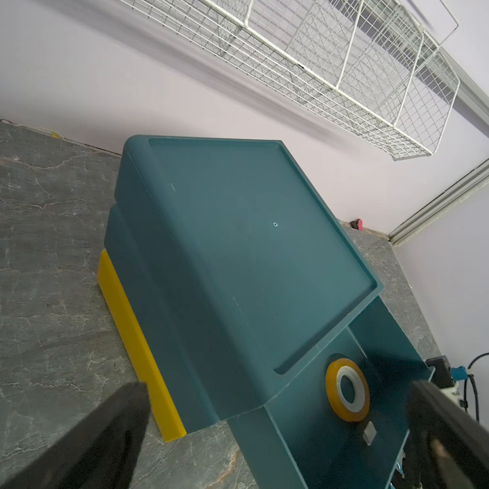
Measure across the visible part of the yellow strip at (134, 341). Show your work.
True size ≈ 19.8 cm
Endpoints: (99, 260), (176, 438)
Apparent size = √((176 - 99)² + (438 - 260)²) = 194 px
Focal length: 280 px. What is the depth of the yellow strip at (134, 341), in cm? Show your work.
Distance = focal length · true size / apparent size = 280 · 19.8 / 194 = 28.6 cm
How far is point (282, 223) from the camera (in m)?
0.26
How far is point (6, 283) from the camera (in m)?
0.30
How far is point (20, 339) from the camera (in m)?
0.28
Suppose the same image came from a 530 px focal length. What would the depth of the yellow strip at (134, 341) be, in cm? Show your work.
Distance = focal length · true size / apparent size = 530 · 19.8 / 194 = 54.1 cm
